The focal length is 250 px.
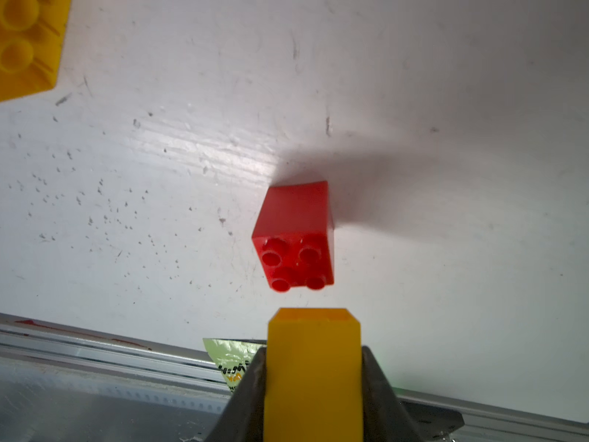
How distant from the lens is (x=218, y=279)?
0.18 m

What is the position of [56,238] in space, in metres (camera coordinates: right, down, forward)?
(-0.157, 0.010, 0.177)

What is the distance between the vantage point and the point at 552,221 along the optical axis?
0.410ft

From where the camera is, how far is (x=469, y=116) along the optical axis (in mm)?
102

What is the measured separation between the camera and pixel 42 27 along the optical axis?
98 mm

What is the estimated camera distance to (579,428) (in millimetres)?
270

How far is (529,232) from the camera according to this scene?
0.428ft

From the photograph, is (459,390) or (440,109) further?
(459,390)

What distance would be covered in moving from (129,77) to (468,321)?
0.827 feet

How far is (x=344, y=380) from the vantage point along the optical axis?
80 millimetres

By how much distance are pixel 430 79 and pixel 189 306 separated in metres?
0.21

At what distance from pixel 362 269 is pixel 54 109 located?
0.18 m

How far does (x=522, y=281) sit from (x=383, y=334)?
0.10 m

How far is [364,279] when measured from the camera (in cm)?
16.7

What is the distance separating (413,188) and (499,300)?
0.376ft

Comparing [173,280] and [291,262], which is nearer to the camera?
[291,262]

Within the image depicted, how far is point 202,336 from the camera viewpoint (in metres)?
0.23

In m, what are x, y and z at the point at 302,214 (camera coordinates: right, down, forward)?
(0.004, -0.003, 0.110)

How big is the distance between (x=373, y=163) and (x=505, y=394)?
0.970 feet

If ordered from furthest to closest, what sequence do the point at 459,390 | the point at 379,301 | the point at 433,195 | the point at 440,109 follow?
the point at 459,390
the point at 379,301
the point at 433,195
the point at 440,109

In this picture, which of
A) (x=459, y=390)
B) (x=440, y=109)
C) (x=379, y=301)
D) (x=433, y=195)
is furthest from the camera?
(x=459, y=390)

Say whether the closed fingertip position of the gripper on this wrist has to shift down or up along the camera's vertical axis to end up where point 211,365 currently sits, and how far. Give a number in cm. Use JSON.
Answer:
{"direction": "down", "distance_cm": 8.9}

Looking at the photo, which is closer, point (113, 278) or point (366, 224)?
point (366, 224)

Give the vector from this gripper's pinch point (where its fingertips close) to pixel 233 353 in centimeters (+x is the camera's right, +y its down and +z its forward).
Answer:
(-6.5, 6.8, 14.9)

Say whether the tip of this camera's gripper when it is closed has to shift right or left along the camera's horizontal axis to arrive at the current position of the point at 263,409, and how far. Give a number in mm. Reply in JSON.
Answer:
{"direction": "left", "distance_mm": 18}

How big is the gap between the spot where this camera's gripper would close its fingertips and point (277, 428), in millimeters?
24

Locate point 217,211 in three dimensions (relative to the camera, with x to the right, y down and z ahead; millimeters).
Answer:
(-44, -5, 148)
